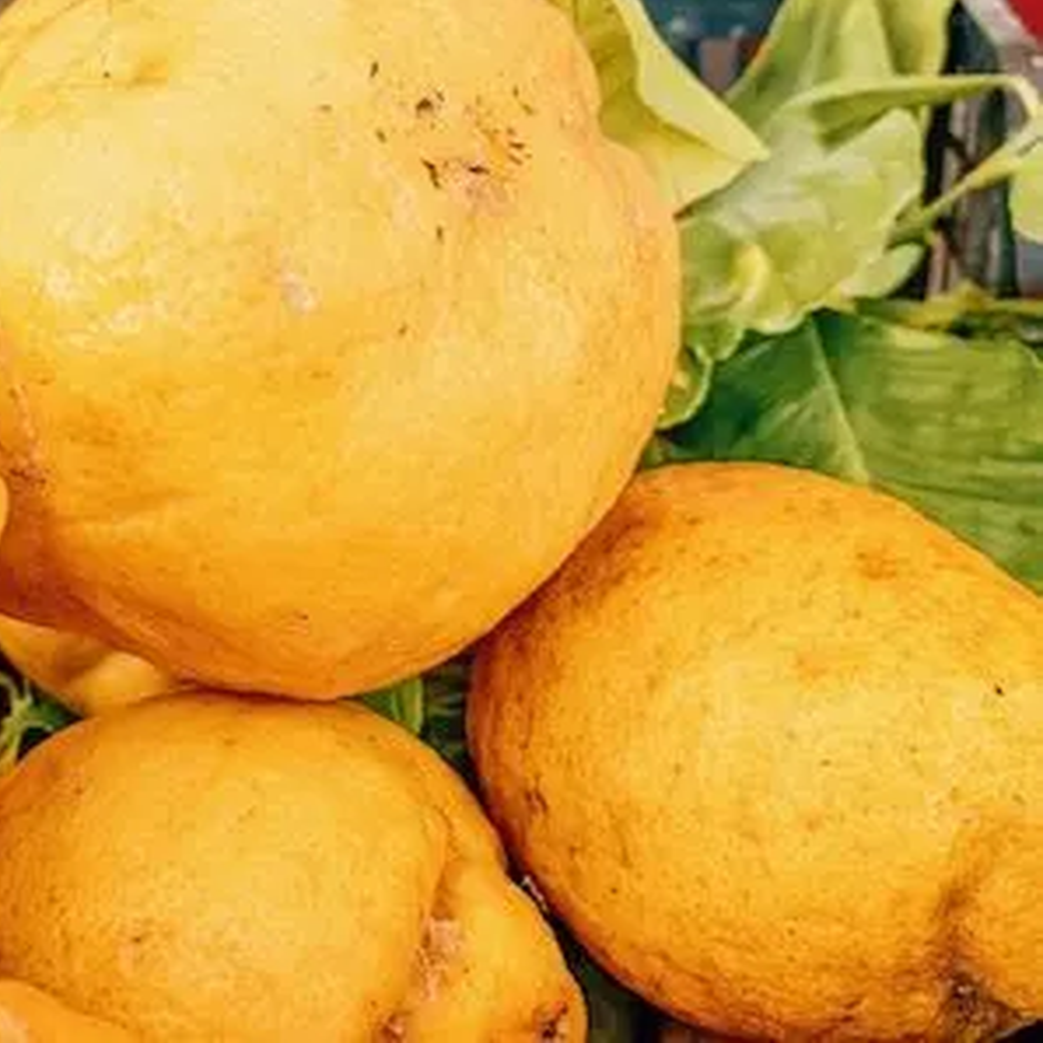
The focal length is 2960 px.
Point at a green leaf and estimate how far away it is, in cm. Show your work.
Location: (796, 232)
Opposite edges: (687, 320), (918, 131)
Span in pixels = sqrt((918 - 687)^2 + (320 - 131)^2) = 298 px
Actual span ≈ 6.3 cm
Distance from the camera = focal length * actual span / span in pixels = 2960 * 6.3 / 298 = 62.6 cm
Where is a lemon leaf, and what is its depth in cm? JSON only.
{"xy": [820, 33], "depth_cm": 67.4}
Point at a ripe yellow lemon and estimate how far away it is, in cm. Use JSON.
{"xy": [285, 292], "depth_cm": 46.9}
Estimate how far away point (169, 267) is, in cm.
46.8
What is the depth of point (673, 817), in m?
0.504
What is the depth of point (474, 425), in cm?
48.2
